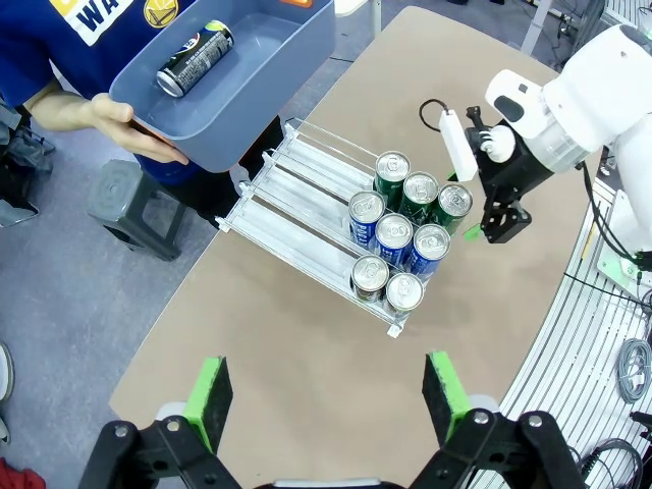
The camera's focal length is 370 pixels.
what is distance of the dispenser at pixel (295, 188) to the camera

679 mm.

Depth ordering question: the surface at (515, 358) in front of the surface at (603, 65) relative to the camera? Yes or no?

No.

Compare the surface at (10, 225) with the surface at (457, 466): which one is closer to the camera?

The surface at (457, 466).

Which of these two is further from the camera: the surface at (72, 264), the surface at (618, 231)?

The surface at (72, 264).

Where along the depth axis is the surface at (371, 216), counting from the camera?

506 mm.

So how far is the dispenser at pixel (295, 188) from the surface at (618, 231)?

763 mm.

